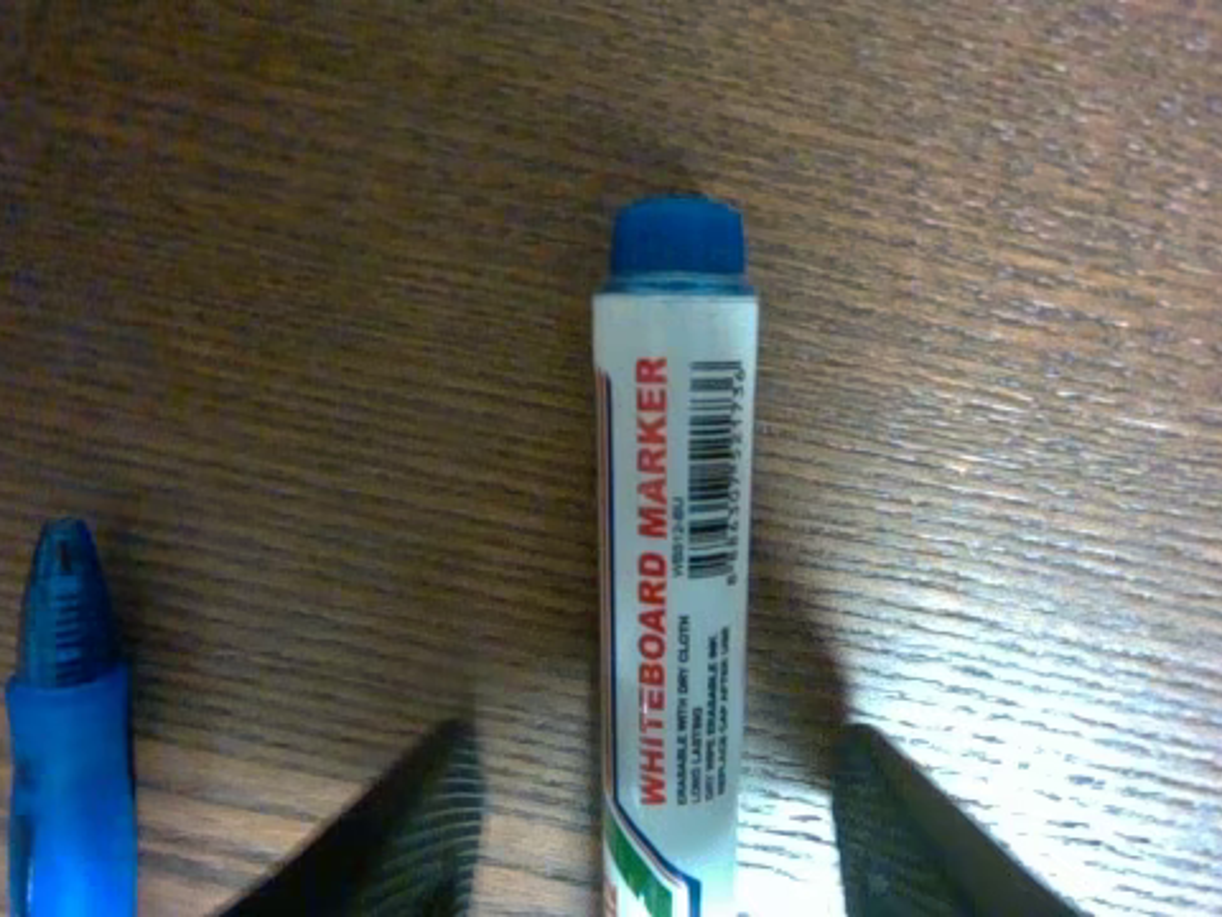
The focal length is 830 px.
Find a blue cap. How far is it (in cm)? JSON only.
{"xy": [675, 238], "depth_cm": 7.4}
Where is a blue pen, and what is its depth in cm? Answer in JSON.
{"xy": [70, 854], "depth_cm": 8.9}
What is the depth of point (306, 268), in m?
0.088
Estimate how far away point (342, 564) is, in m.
0.094
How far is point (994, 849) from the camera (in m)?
0.065
